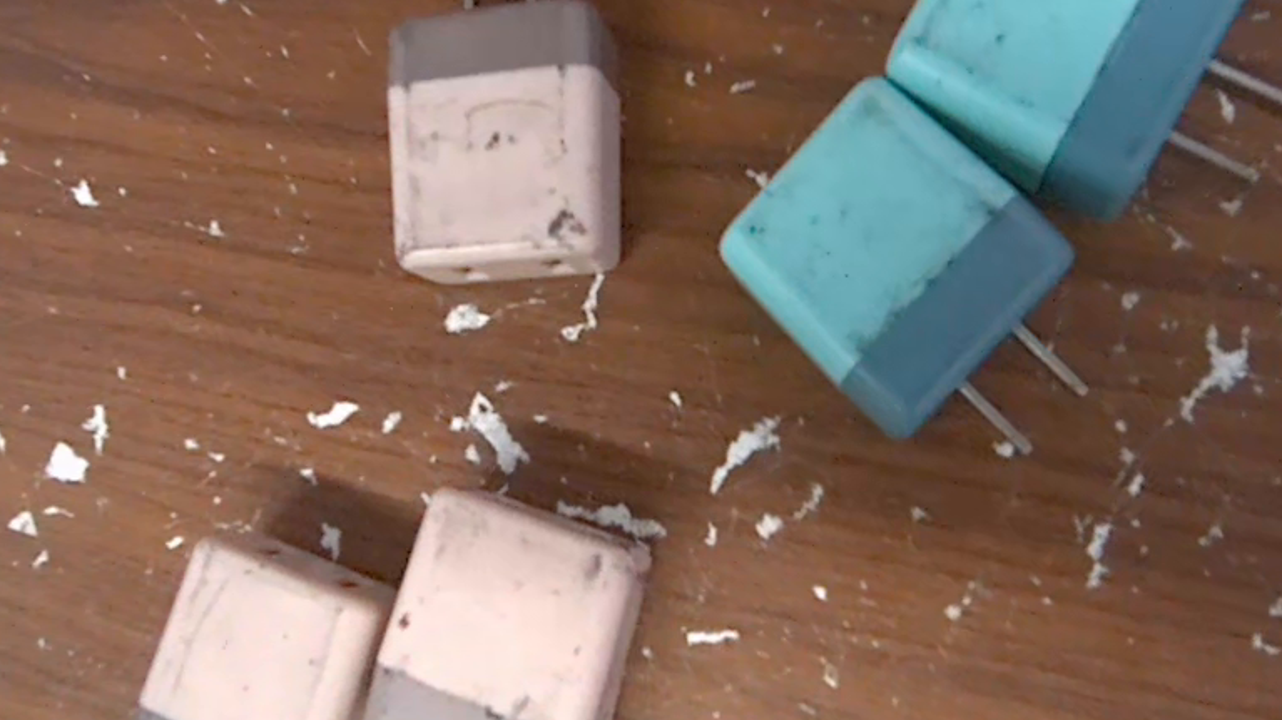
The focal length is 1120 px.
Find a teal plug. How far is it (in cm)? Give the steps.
Pixel: (893, 256)
Edge pixels: (835, 381), (1016, 192)
Size in the image = sqrt((1016 - 835)^2 + (381 - 192)^2) = 262 px
Actual size: about 4.1 cm
Distance from the camera = focal length * actual size / size in the image = 1120 * 4.1 / 262 = 17.5 cm
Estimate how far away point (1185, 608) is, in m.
0.199
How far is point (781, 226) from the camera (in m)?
0.195
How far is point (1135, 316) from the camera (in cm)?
20.5
